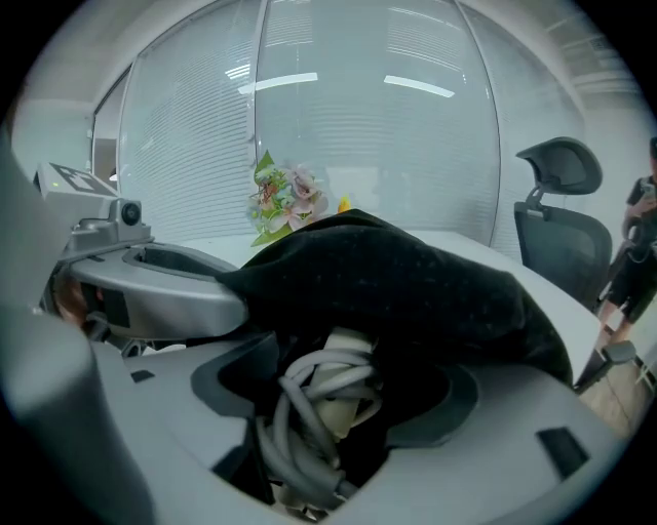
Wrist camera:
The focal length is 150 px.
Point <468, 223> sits 564mm from the camera.
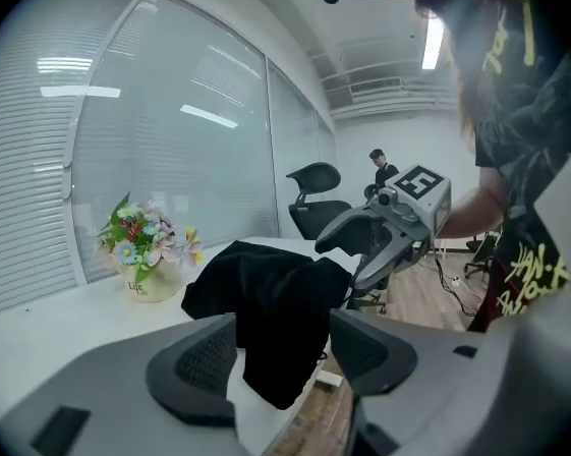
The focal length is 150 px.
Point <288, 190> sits 1279mm from the camera.
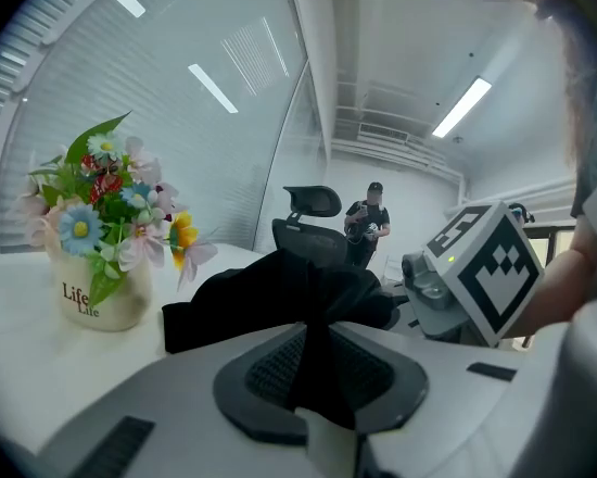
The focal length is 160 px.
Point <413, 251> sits 2873mm from the camera.
